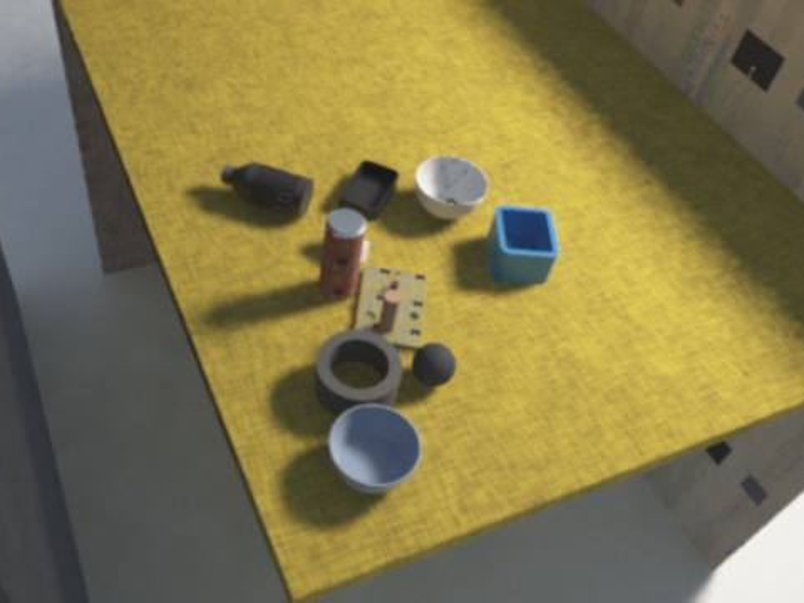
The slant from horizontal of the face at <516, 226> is 88°.
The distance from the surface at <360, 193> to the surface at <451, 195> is 0.14 m.
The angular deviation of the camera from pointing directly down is 41°.
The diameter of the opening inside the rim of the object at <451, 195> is 0.11 m.
